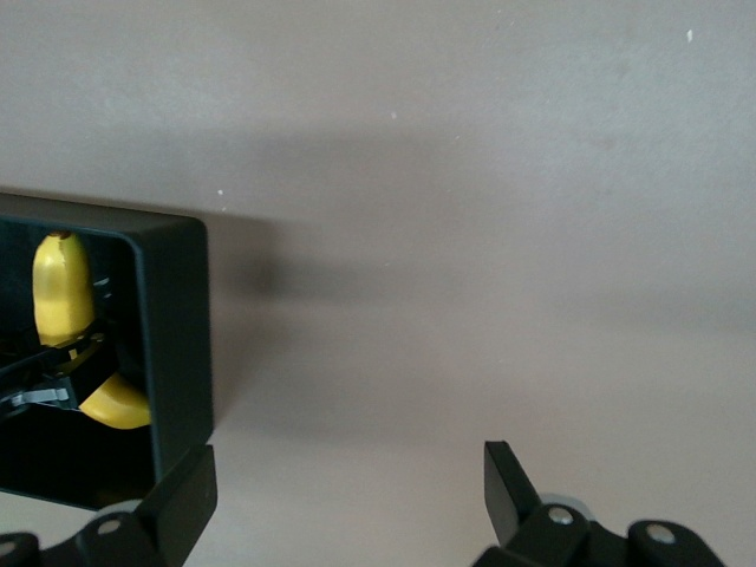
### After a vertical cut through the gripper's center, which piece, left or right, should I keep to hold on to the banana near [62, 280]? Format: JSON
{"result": "left"}

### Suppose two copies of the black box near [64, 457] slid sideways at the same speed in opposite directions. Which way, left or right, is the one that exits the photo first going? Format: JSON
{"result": "left"}

